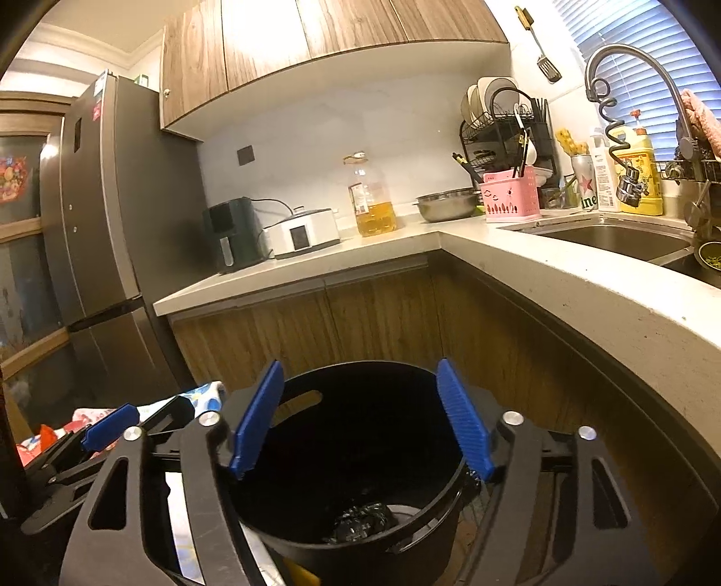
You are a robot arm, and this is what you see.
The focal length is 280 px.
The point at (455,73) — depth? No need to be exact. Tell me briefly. The point at (455,73) sits 102 centimetres from the camera.
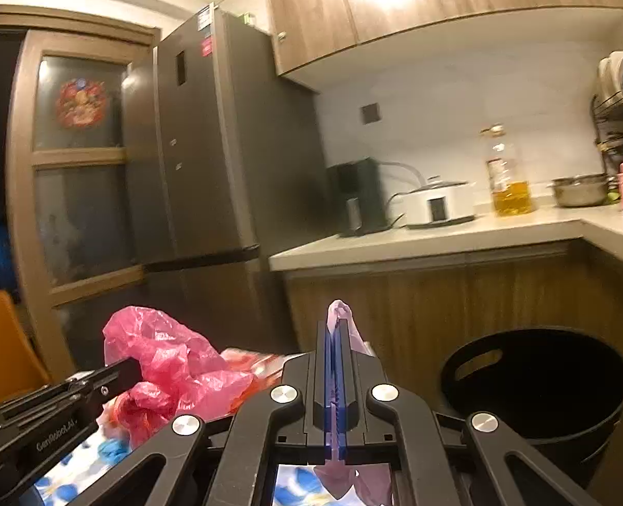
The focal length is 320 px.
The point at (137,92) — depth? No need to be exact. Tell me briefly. The point at (137,92) sits 120 centimetres from the camera.
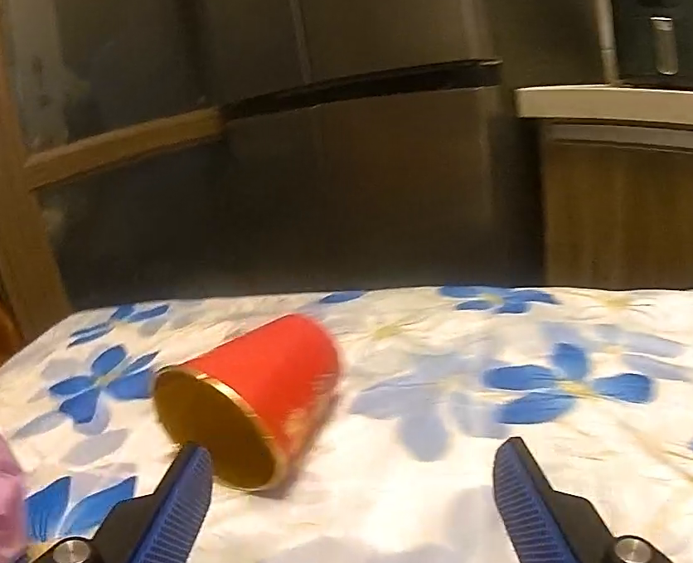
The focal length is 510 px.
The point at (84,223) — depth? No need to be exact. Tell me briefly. The point at (84,223) sits 107 centimetres from the camera.
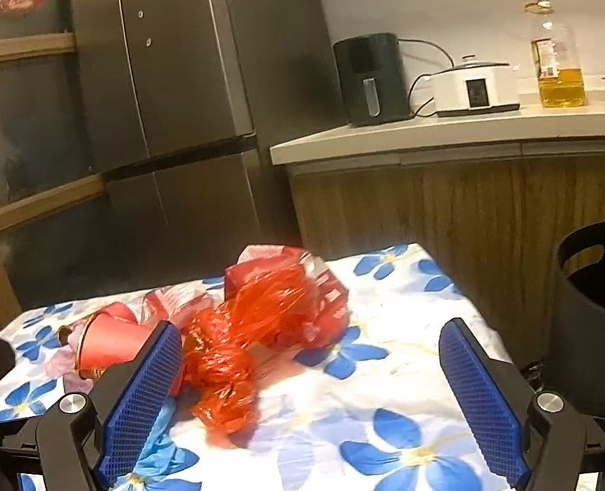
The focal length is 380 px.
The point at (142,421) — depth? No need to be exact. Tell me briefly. The point at (142,421) sits 9 centimetres from the camera.
